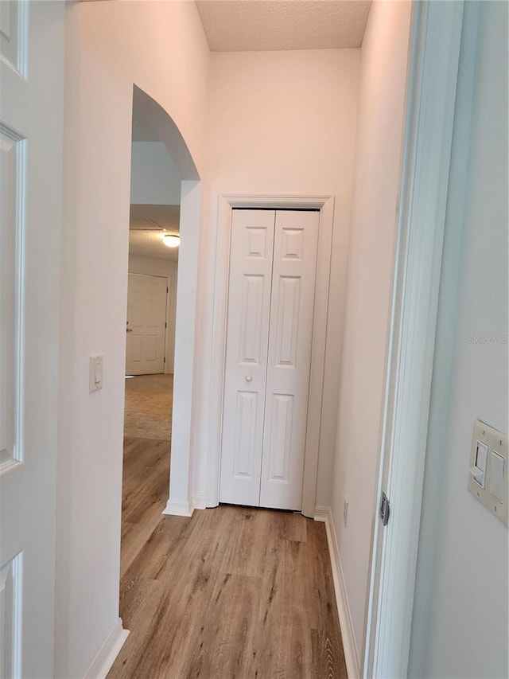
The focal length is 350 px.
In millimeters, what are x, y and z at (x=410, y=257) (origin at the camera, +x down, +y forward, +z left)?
(-167, 711, -320)

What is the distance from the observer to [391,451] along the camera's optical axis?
0.74 m

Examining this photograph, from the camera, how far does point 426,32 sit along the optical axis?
2.20 ft

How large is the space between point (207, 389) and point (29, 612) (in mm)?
1644

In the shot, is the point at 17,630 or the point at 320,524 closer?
the point at 17,630

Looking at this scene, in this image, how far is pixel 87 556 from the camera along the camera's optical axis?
1.16 meters

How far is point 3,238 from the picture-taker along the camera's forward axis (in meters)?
0.62

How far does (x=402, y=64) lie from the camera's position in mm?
1165

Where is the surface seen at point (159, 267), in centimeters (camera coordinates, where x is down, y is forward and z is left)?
(-146, 709, 194)

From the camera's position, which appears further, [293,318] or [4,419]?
[293,318]

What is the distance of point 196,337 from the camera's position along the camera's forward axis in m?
2.29

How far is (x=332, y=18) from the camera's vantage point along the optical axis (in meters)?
1.94

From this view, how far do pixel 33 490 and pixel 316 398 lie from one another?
5.95ft

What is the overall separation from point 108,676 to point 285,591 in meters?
0.81

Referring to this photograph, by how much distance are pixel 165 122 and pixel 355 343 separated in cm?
141

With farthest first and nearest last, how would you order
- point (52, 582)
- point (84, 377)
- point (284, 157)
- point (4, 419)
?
point (284, 157), point (84, 377), point (52, 582), point (4, 419)

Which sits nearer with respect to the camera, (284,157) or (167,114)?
(167,114)

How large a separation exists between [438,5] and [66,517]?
150cm

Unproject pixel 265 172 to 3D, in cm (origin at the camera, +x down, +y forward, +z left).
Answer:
(-109, 226, -7)

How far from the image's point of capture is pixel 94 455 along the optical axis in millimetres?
1160

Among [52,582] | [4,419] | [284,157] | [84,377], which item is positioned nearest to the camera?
[4,419]

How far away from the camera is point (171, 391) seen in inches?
238

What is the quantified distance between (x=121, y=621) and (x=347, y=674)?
92 cm
